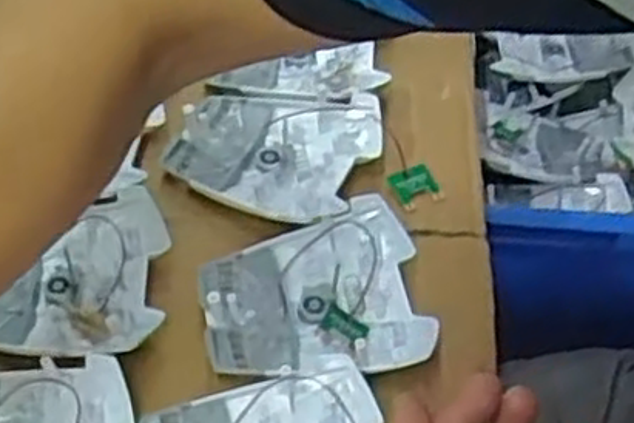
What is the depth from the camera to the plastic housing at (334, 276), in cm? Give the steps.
Edges: (204, 325), (439, 325)
Real size parallel to the image plane ≈ 11.7 cm
Apparent size = 439 - 204 = 235 px
Focal length ≈ 1000 px
Distance from the camera = focal length * real size / apparent size = 1000 * 11.7 / 235 = 49.8 cm
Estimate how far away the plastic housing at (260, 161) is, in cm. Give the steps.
Edges: (164, 153), (380, 157)
Real size parallel to the image plane ≈ 12.1 cm
Apparent size = sqrt((380 - 164)^2 + (157 - 153)^2) = 216 px
Distance from the camera = focal length * real size / apparent size = 1000 * 12.1 / 216 = 56.0 cm
